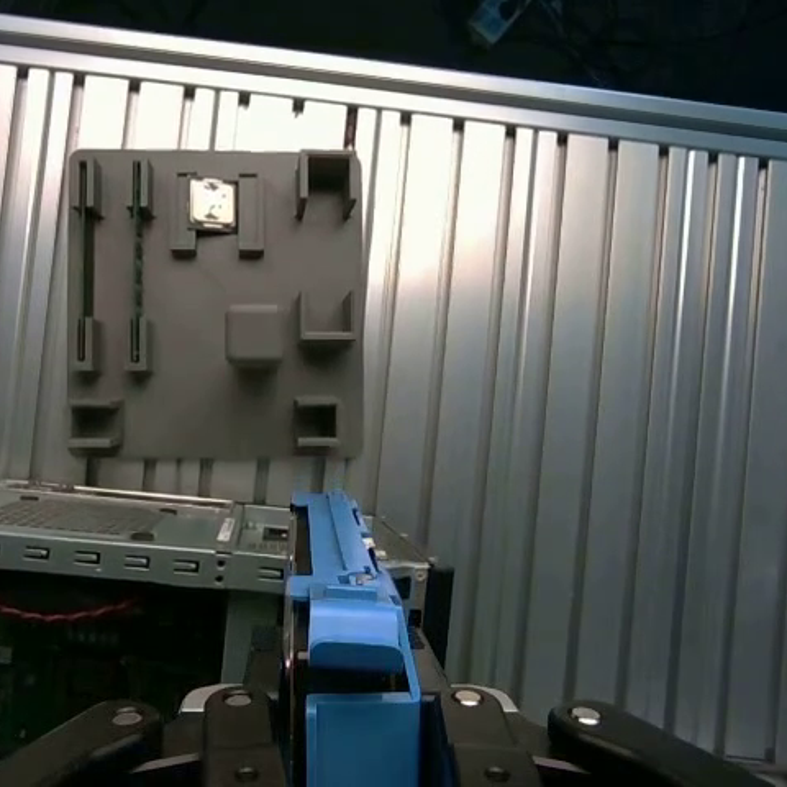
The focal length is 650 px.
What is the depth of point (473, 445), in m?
0.48
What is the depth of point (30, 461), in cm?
45.6
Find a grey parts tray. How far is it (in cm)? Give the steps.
Pixel: (217, 287)
Endpoints: (216, 153), (216, 458)
Size in pixels = 458 - 153 = 305 px
Physical size ≈ 21.6 cm
Distance from the camera = focal length × physical size / size in pixels = 650 × 21.6 / 305 = 46.0 cm
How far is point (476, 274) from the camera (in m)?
0.48
